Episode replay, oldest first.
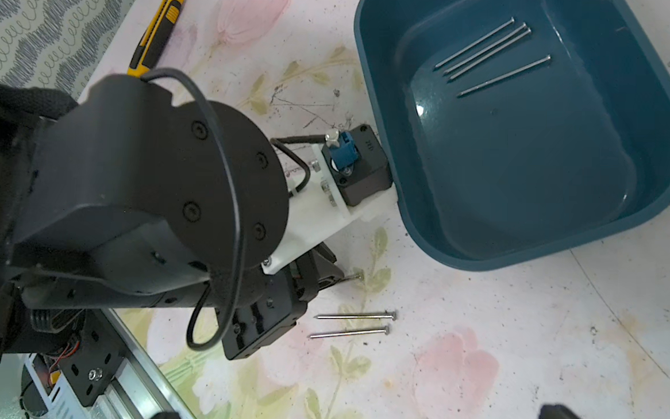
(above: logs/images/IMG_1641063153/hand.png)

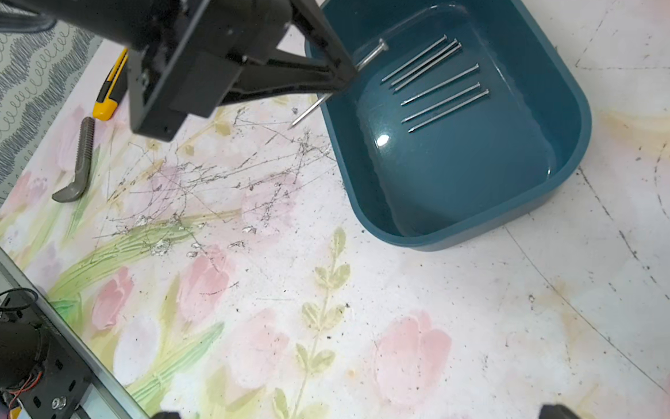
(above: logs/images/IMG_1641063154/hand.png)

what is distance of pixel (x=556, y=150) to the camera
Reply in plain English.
Pixel (x=556, y=150) lies at roughly 11.1 inches from the camera.
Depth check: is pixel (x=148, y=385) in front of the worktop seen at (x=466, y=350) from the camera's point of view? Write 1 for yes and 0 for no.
0
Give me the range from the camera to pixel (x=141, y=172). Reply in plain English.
The camera sees pixel (x=141, y=172) at a depth of 19.7 inches.
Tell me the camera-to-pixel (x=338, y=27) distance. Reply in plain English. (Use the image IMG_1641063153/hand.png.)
Pixel (x=338, y=27) appears at a camera distance of 16.2 inches.
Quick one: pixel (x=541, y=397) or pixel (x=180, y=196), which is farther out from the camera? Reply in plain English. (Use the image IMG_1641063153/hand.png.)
Looking at pixel (x=180, y=196) and pixel (x=541, y=397), the one further back is pixel (x=541, y=397).
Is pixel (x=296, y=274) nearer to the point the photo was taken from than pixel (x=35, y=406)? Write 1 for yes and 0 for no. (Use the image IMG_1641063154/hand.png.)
1
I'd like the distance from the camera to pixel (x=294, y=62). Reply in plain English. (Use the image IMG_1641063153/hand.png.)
Relative to the camera, pixel (x=294, y=62) sits at a depth of 16.8 inches.
